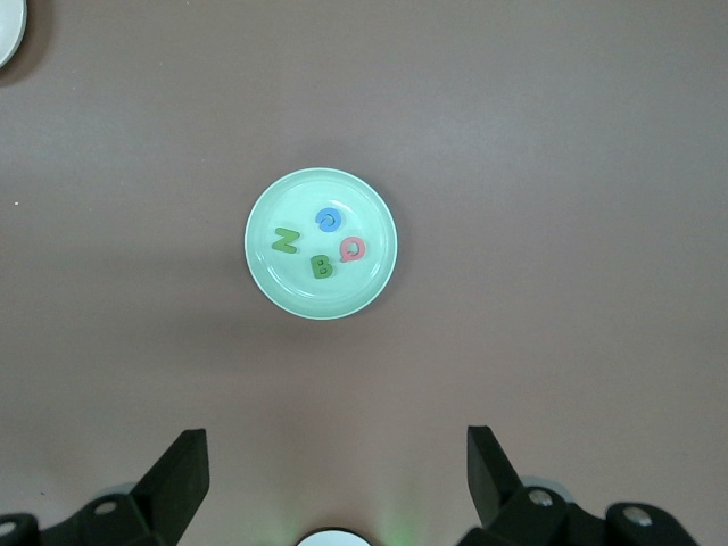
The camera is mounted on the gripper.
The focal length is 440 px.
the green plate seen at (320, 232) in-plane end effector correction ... 4.7 centimetres left / 6.6 centimetres up.
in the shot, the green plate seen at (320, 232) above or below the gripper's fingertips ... Above.
